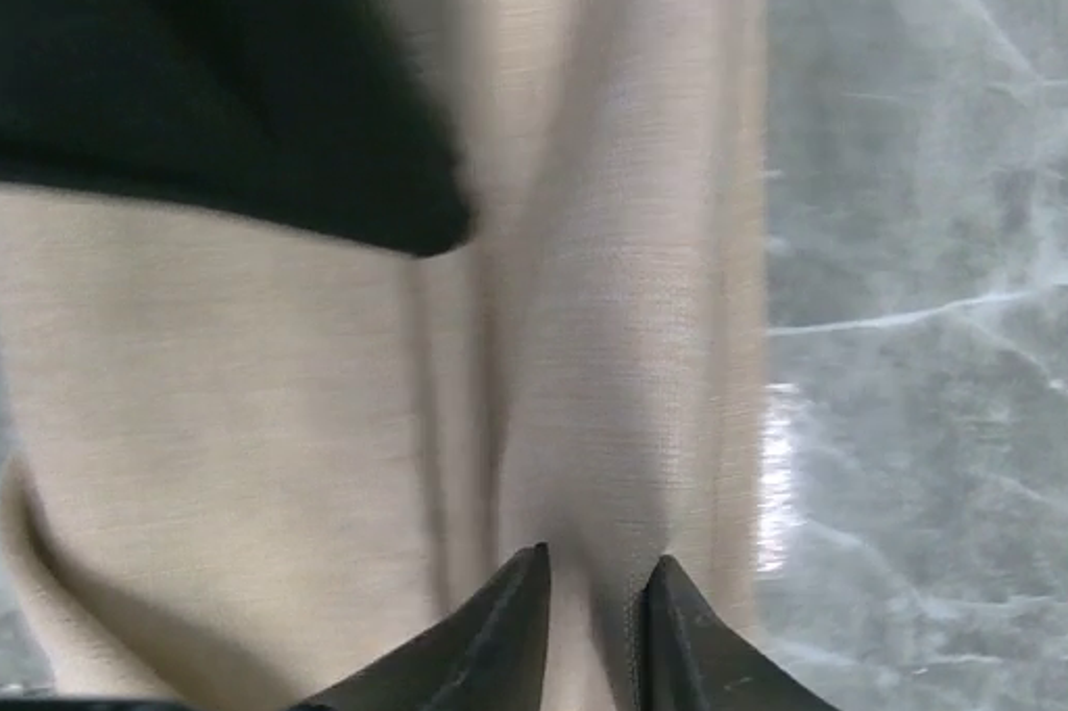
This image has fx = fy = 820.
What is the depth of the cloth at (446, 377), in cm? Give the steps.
Physical size ≈ 14.9 cm
Opposite edges: (7, 377), (762, 377)
Apparent size = 762 - 7 = 755 px
Distance from the camera = focal length · physical size / apparent size = 820 · 14.9 / 755 = 16.2 cm
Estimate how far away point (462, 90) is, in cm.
15.5
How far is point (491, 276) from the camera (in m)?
0.163
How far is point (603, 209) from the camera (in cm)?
15.4
